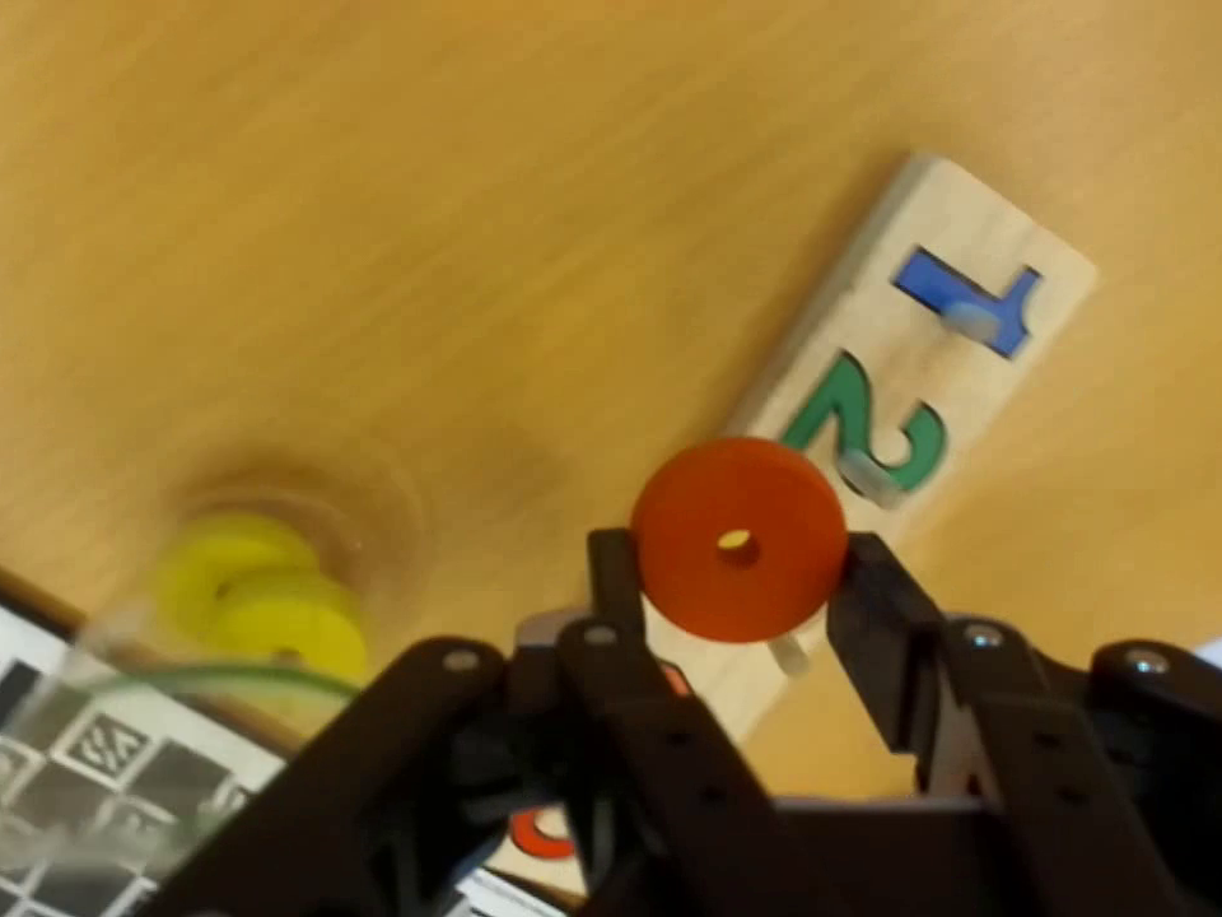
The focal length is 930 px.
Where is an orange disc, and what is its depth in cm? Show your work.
Pixel: (736, 513)
Endpoints: (723, 440), (759, 639)
Span in the image = √((759 − 723)² + (639 − 440)²) = 202 px
True span ≈ 3.6 cm
Distance = focal length × true span ÷ span in the image = 930 × 3.6 ÷ 202 = 16.6 cm
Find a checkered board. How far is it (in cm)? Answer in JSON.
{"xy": [131, 762], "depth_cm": 23.2}
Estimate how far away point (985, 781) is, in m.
0.10
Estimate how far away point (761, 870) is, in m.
0.08
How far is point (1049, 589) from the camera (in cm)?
26.8
